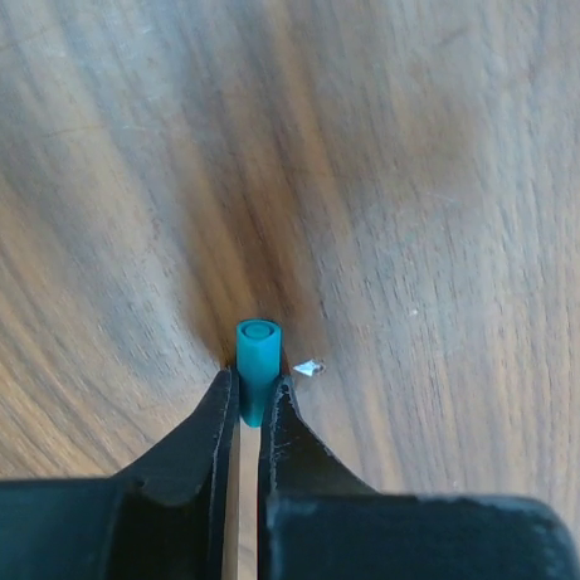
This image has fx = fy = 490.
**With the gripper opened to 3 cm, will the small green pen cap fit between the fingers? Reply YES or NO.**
YES

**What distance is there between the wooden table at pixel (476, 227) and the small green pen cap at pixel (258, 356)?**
6.6 cm

